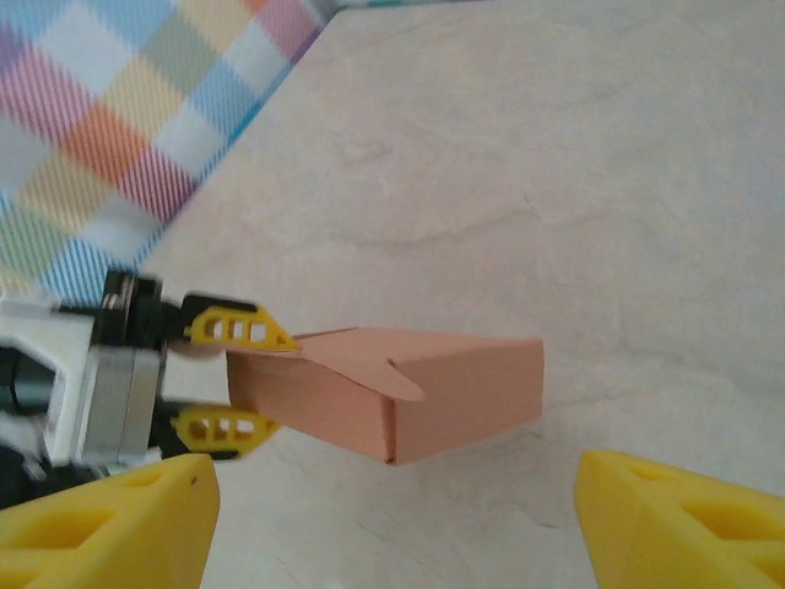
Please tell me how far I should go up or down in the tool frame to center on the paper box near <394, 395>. down by 1.1 inches
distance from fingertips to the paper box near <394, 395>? 2.7 inches
